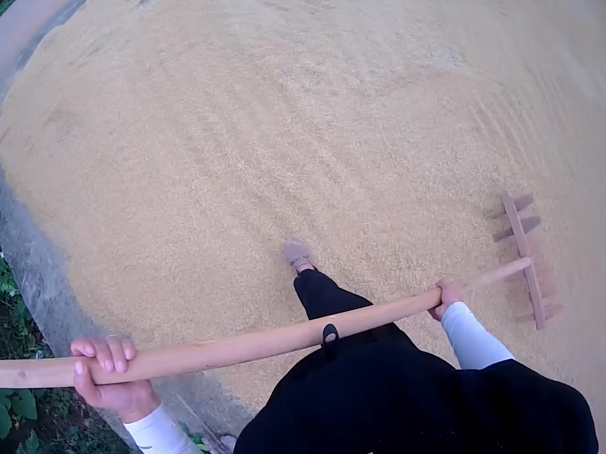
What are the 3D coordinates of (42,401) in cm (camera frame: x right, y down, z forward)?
(-186.8, 120.1, 124.0)

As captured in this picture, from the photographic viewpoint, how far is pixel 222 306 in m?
1.222

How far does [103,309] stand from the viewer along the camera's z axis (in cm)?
122.1

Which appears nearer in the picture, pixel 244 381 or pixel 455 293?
pixel 455 293

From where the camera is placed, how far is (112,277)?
124.4 centimetres

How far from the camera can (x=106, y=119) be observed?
1.495 m

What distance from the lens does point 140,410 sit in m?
0.251

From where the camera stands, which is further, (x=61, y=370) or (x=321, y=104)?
(x=321, y=104)

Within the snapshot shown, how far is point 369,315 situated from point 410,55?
1672 millimetres

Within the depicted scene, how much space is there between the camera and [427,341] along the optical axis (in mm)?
1228

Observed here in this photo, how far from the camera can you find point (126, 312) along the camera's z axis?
1218 mm

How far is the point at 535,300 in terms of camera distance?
1064 millimetres

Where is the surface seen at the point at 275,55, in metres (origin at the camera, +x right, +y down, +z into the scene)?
(-0.148, -0.990, 1.524)

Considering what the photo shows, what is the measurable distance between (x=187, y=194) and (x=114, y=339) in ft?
3.859

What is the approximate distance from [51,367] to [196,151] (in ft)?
4.294

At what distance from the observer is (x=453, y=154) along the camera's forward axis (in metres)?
1.374

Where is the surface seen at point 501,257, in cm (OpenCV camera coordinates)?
(97.9, 12.9, 124.1)

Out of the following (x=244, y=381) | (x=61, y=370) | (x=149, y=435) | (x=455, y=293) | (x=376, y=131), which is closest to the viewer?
(x=61, y=370)

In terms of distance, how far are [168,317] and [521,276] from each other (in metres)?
1.774

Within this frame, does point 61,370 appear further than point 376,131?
No

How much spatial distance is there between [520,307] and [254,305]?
4.390 feet

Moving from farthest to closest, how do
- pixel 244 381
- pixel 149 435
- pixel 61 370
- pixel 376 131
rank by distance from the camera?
pixel 376 131
pixel 244 381
pixel 149 435
pixel 61 370

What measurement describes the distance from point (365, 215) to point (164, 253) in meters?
0.930
